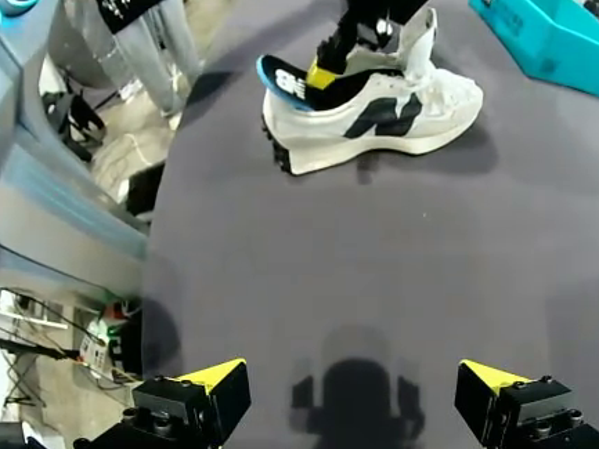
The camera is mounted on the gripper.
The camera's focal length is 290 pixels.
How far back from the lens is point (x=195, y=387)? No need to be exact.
0.07 meters.
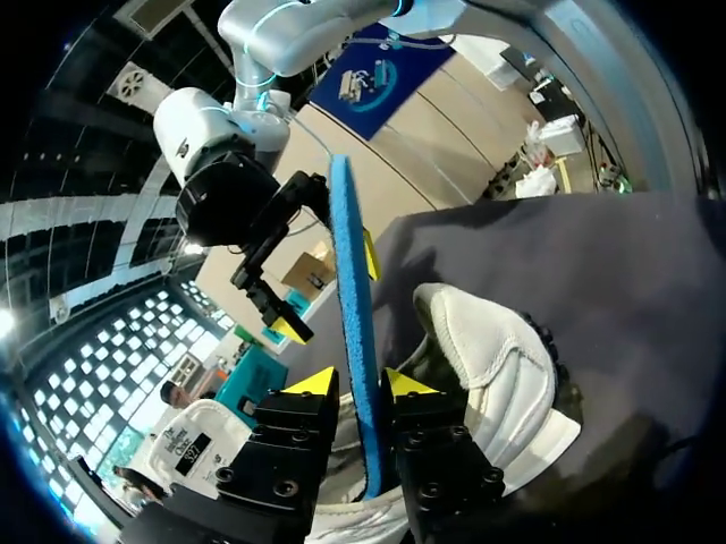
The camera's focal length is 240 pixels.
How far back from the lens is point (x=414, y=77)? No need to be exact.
1.23 meters.
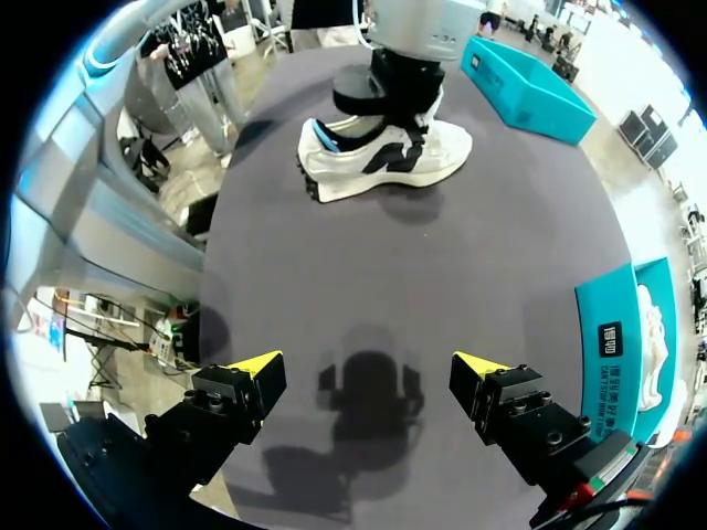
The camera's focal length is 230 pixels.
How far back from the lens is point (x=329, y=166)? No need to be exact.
0.29 meters.
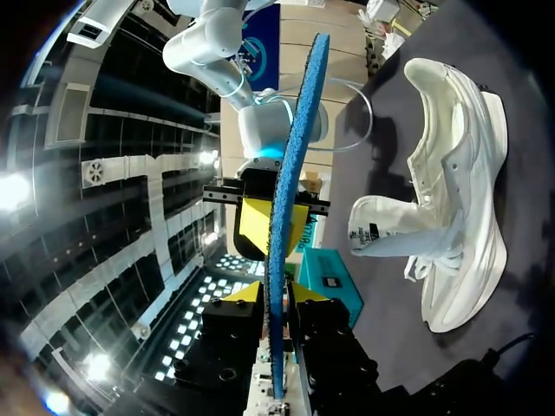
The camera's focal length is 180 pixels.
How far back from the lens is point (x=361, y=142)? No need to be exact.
0.53 meters.
